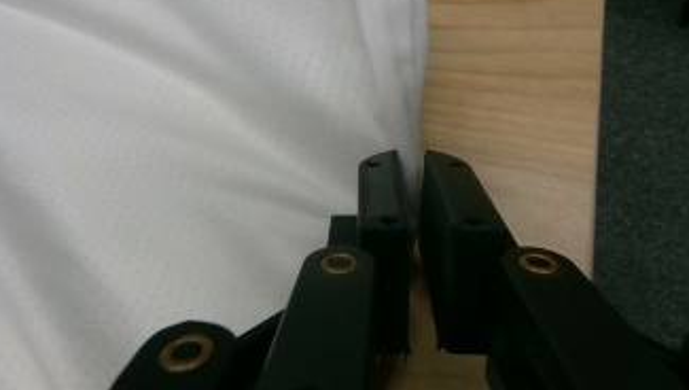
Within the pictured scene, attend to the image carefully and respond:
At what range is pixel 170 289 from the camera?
0.098 m

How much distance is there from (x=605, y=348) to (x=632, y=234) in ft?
2.852

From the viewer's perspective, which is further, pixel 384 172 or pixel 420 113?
pixel 420 113

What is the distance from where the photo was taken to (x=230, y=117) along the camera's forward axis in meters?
0.118

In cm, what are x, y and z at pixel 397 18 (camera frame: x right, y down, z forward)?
(1.5, -4.9, 12.4)

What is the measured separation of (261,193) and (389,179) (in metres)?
0.034

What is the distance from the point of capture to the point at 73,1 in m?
0.145

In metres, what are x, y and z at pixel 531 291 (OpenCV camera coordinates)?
(0.026, 0.014, 0.065)

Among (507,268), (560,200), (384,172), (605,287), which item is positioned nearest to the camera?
(507,268)

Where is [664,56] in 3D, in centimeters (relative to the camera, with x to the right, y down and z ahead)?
(67.6, -29.3, 92.4)

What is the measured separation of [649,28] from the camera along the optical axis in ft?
3.134

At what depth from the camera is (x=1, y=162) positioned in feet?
0.378

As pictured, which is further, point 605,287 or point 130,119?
point 605,287

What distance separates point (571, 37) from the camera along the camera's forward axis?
14.0 centimetres

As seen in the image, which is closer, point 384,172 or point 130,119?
point 384,172

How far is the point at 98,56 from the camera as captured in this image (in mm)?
134

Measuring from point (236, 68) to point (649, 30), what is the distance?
113.0 centimetres

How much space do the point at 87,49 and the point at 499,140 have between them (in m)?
0.122

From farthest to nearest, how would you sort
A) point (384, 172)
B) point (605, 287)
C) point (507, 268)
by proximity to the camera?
point (605, 287) → point (384, 172) → point (507, 268)

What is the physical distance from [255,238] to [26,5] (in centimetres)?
11.7

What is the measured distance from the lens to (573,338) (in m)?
0.056

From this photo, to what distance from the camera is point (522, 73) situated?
13.6 cm
